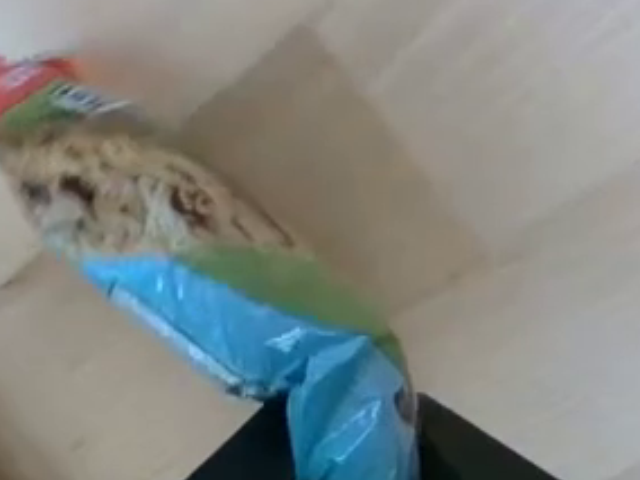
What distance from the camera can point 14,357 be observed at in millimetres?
136

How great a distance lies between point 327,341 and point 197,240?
0.021 metres

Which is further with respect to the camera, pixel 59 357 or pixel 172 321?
pixel 59 357

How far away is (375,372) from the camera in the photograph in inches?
3.37

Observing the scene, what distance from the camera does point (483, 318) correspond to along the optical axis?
0.136 meters

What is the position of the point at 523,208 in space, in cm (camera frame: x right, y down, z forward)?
(3.5, -0.5, 13.2)

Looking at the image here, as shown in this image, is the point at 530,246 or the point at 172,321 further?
the point at 530,246

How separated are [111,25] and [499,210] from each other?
7.4 cm

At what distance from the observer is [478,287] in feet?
0.443

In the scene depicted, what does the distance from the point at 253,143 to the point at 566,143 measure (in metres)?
0.053

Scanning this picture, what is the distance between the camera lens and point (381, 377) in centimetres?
8.6

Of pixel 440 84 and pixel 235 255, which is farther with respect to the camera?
pixel 440 84

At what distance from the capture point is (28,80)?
0.105 m

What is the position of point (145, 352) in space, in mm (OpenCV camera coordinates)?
(-34, 22, 136)

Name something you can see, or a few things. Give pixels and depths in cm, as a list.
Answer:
- blue-and-green granola bar [269,339]: 8.7 cm

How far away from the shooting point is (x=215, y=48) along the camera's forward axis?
4.93 inches

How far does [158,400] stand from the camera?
0.139 metres

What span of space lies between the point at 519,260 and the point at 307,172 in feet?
0.134
